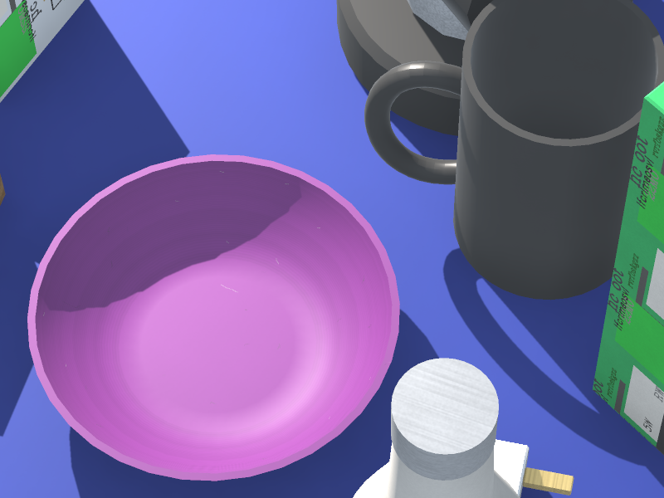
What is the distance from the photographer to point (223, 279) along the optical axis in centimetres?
94.3

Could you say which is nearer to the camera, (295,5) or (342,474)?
(342,474)

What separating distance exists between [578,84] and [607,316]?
4.38 inches

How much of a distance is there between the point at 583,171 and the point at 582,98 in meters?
0.087

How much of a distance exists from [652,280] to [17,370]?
260 millimetres

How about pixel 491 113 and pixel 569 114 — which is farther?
pixel 569 114

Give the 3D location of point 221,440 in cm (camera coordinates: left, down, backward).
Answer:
(4.2, 7.3, -90.5)

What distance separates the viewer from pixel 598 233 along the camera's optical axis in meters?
0.904

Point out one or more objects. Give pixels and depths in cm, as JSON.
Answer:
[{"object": "bowl", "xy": [213, 317], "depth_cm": 93.4}]

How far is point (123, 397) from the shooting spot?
36.00 inches

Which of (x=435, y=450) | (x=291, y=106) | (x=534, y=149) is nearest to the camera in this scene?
(x=435, y=450)

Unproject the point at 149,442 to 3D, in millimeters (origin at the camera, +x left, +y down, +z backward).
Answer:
(69, 73, -898)

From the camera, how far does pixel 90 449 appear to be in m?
0.911

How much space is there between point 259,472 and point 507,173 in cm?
14.3

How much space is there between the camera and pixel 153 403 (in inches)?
36.05

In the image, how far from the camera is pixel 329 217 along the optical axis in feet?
3.066

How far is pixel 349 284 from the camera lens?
92.9 centimetres

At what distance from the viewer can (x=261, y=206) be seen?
0.945 m
